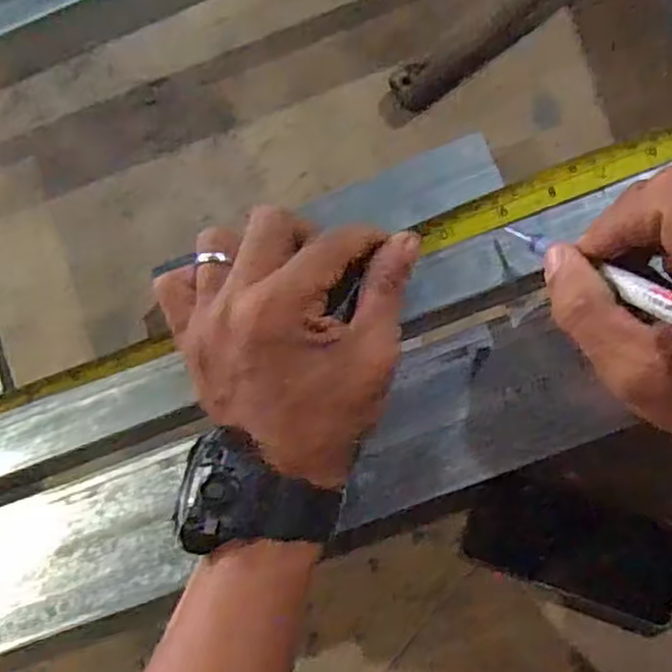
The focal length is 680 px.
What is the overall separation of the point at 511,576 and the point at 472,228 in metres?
0.297

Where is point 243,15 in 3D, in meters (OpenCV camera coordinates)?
(-0.073, -0.268, 0.593)

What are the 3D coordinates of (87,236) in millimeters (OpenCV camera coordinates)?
(-204, -82, 604)

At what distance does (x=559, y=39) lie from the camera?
538 mm

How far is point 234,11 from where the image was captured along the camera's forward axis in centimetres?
59.7

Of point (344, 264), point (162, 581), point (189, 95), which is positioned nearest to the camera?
point (344, 264)

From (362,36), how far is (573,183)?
1.070 feet

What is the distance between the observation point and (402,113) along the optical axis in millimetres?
564

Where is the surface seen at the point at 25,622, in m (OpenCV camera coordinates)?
(-0.161, 0.153, 0.373)

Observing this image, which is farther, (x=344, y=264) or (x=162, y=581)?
(x=162, y=581)

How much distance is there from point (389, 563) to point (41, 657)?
29.3 cm

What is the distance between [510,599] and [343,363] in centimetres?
30.7

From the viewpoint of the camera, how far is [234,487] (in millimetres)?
286

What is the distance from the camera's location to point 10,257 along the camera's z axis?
0.602 metres

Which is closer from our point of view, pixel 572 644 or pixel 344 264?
pixel 344 264

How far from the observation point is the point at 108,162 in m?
0.599

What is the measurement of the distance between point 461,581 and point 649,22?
0.461m

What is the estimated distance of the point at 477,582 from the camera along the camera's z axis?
0.505 m

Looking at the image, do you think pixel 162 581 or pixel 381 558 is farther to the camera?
pixel 381 558

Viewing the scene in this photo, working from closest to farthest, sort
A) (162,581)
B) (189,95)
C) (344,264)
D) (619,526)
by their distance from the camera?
(344,264) < (162,581) < (619,526) < (189,95)

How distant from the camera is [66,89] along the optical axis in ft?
2.064

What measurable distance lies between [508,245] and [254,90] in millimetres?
346

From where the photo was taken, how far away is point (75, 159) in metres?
0.600
